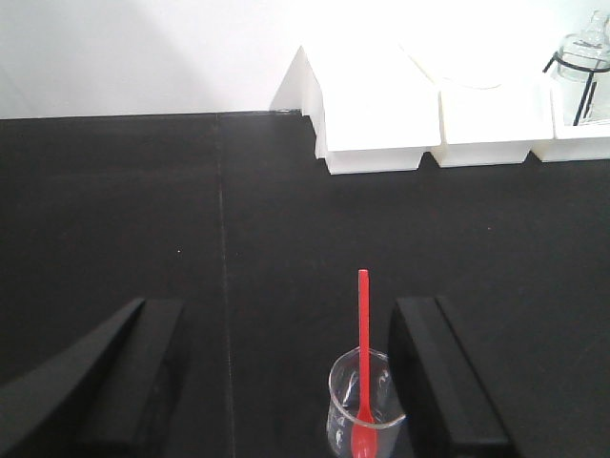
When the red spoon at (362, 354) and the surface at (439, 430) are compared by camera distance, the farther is the red spoon at (362, 354).
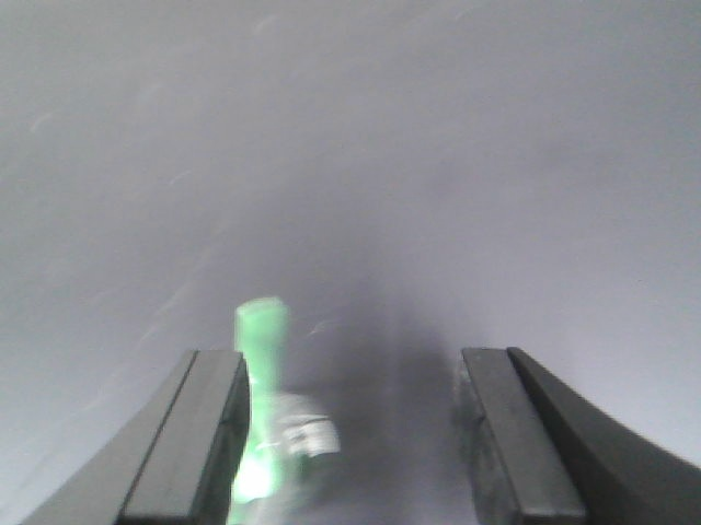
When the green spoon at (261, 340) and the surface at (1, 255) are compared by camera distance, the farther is the surface at (1, 255).
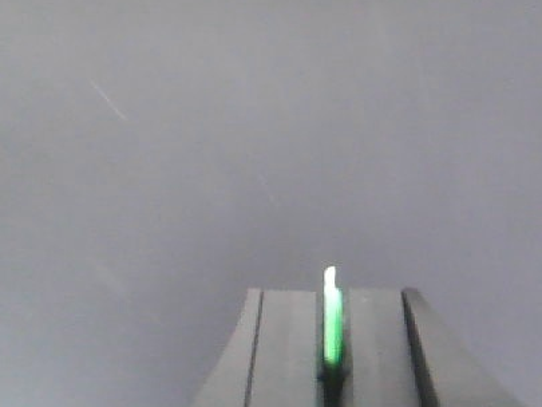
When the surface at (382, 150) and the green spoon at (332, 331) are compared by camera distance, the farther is the surface at (382, 150).
